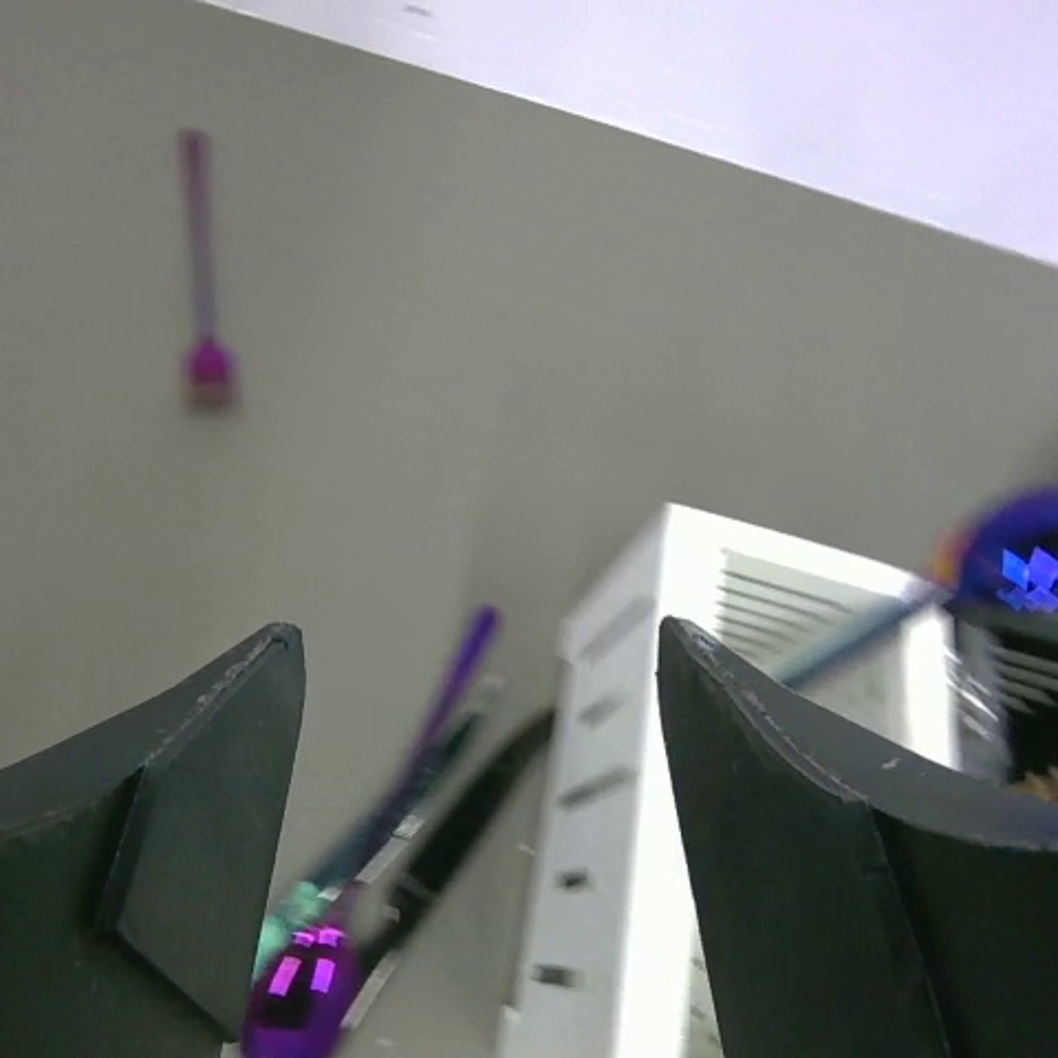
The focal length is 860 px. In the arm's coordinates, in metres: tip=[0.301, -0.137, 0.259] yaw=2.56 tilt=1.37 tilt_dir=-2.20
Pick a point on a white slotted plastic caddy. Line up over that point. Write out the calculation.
White slotted plastic caddy: pixel (633, 761)
Spot straight below the gripper: (350, 843)
Gap right in the image ~ 0.081 m
Gap up in the image ~ 0.013 m
Image right, in the arm's axes = (cos(yaw), sin(yaw)) = (cos(2.56), sin(2.56)) = (-0.836, 0.549)
Image up, in the arm's axes = (-sin(yaw), cos(yaw)) = (-0.549, -0.836)
Move = gap right * image right + gap up * image up = 0.081 * (-0.836, 0.549) + 0.013 * (-0.549, -0.836) = (-0.075, 0.034) m
New position = tip + move = (0.301, -0.137) + (-0.075, 0.034) = (0.226, -0.103) m
Distance to move = sqrt((-0.075)**2 + 0.034**2) = 0.082 m
Lined up already (within 0.02 m)? 0.082 >= 0.02, so no
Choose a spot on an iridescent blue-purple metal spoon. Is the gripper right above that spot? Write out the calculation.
Iridescent blue-purple metal spoon: pixel (1034, 552)
Spot straight below the gripper: (350, 843)
Gap right in the image ~ 0.209 m
Gap up in the image ~ 0.077 m
Image right, in the arm's axes = (cos(yaw), sin(yaw)) = (cos(2.56), sin(2.56)) = (-0.836, 0.549)
Image up, in the arm's axes = (-sin(yaw), cos(yaw)) = (-0.549, -0.836)
Move = gap right * image right + gap up * image up = 0.209 * (-0.836, 0.549) + 0.077 * (-0.549, -0.836) = (-0.217, 0.050) m
New position = tip + move = (0.301, -0.137) + (-0.217, 0.050) = (0.084, -0.087) m
Distance to move = sqrt((-0.217)**2 + 0.050**2) = 0.223 m
Lined up (within 0.02 m)? 0.223 >= 0.02, so no
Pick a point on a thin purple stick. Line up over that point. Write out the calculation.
Thin purple stick: pixel (203, 265)
Spot straight below the gripper: (350, 843)
Gap right in the image ~ -0.104 m
Gap up in the image ~ 0.298 m
Image right, in the arm's axes = (cos(yaw), sin(yaw)) = (cos(2.56), sin(2.56)) = (-0.836, 0.549)
Image up, in the arm's axes = (-sin(yaw), cos(yaw)) = (-0.549, -0.836)
Move = gap right * image right + gap up * image up = -0.104 * (-0.836, 0.549) + 0.298 * (-0.549, -0.836) = (-0.077, -0.306) m
New position = tip + move = (0.301, -0.137) + (-0.077, -0.306) = (0.224, -0.443) m
Distance to move = sqrt((-0.077)**2 + (-0.306)**2) = 0.316 m
Lined up already (within 0.02 m)? 0.316 >= 0.02, so no
